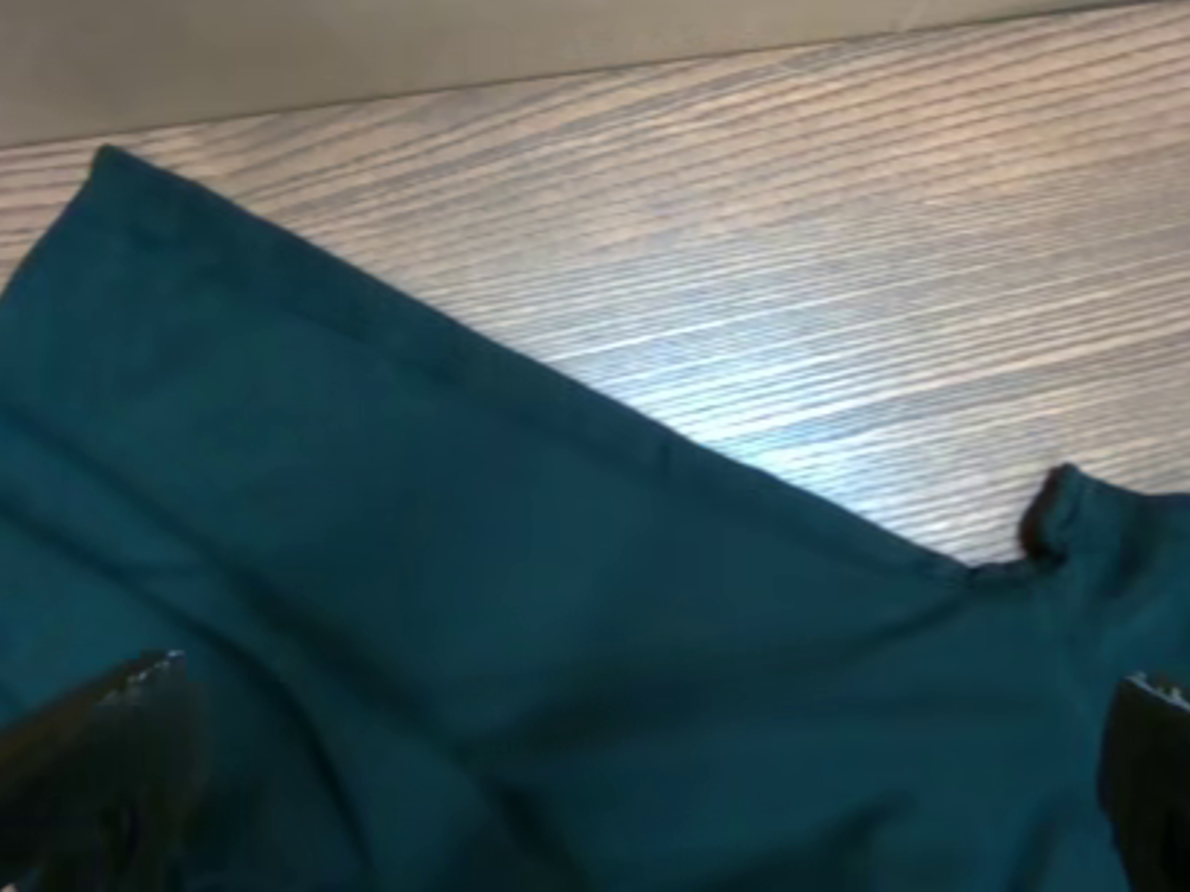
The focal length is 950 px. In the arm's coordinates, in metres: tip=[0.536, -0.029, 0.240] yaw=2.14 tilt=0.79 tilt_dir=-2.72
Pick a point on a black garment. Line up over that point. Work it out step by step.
Black garment: at (590, 671)
Where the gripper would land: (552, 692)
Gap right in the image ≈ 0.012 m
Gap up in the image ≈ 0.006 m
Image right, in the arm's axes = (cos(yaw), sin(yaw)) = (cos(2.14), sin(2.14)) = (-0.539, 0.842)
Image up, in the arm's axes = (-sin(yaw), cos(yaw)) = (-0.842, -0.539)
Move = gap right * image right + gap up * image up = 0.012 * (-0.539, 0.842) + 0.006 * (-0.842, -0.539) = (-0.012, 0.007) m
Target = tip + move = (0.536, -0.029) + (-0.012, 0.007) = (0.524, -0.022) m
Distance to move = sqrt((-0.012)^2 + 0.007^2) = 0.014 m
Lined up before the move (within 0.02 m)? 0.014 < 0.02, so yes
